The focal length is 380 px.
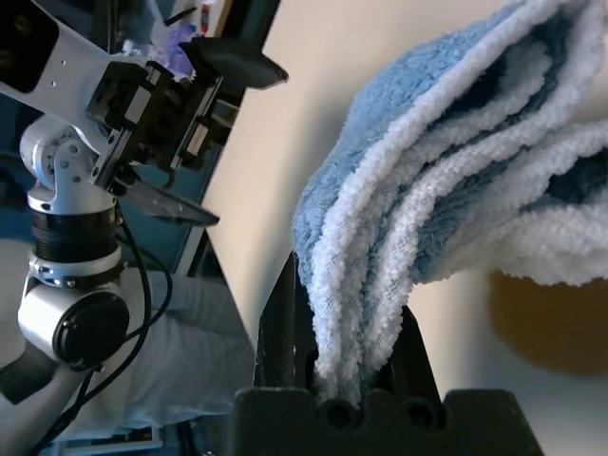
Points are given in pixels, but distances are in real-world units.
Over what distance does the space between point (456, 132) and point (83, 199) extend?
31.1 cm

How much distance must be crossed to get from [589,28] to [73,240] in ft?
1.135

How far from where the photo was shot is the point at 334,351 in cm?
7.2

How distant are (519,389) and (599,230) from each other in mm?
114

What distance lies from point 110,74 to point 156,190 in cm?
7.2

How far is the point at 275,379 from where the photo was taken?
7.4 cm

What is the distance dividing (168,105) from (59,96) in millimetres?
60

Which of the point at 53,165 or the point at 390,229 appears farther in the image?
the point at 53,165

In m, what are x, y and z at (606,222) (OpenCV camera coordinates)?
(0.068, -0.001, 0.082)

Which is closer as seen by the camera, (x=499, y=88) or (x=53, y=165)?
(x=499, y=88)

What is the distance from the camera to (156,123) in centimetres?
22.5

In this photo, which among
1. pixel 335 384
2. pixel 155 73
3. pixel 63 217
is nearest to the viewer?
pixel 335 384

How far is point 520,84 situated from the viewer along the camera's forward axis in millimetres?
76

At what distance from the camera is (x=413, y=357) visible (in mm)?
77

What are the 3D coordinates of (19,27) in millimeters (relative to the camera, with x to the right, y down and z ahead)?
(-142, -102, 189)

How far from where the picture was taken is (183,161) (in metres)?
0.245

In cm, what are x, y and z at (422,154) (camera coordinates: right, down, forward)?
(2.5, -1.5, 7.6)

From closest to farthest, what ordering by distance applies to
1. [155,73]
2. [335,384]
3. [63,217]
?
[335,384], [155,73], [63,217]

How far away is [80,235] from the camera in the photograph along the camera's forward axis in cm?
31.2

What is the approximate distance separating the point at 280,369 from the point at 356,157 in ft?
0.151

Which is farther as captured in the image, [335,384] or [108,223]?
[108,223]

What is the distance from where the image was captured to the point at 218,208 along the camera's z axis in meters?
0.627

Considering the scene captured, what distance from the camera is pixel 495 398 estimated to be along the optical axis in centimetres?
6.4
